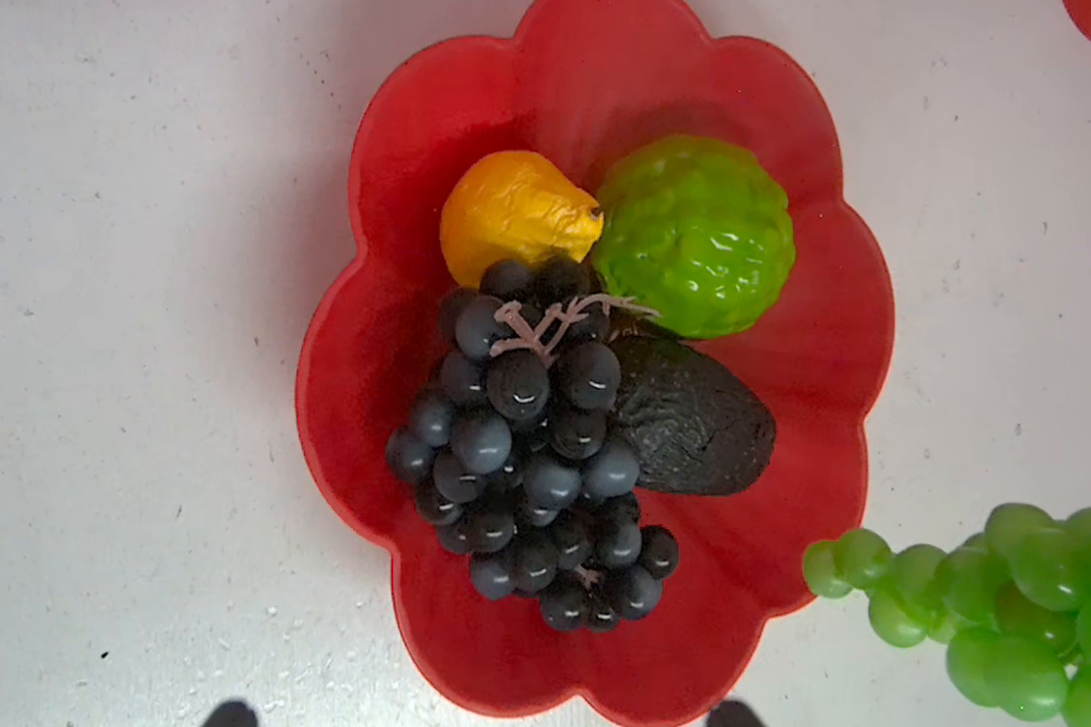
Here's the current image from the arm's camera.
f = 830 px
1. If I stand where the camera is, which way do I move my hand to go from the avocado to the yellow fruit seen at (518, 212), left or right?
left
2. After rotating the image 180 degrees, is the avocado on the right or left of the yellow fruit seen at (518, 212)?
left
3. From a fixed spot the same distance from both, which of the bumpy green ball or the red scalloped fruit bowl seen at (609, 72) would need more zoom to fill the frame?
the bumpy green ball
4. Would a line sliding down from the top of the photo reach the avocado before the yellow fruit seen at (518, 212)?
no
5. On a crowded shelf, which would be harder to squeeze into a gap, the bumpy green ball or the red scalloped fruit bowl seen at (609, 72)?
the red scalloped fruit bowl
